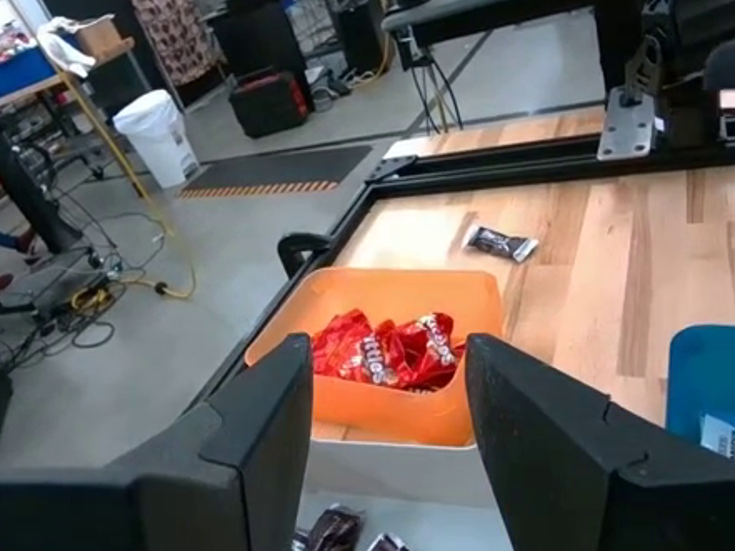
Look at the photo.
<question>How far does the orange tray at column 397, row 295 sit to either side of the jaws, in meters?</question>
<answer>I need to move sideways to line up with the orange tray, and the move is 0.038 meters right.</answer>
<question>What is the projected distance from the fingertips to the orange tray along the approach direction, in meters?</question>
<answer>Counting only the direction the gripper points, the orange tray is ahead of the jaw tips by 0.341 meters.</answer>
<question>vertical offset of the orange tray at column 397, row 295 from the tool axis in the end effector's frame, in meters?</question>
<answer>In the gripper's own frame, the vertical correction needed to align with the orange tray at column 397, row 295 is 0.135 meters down.</answer>
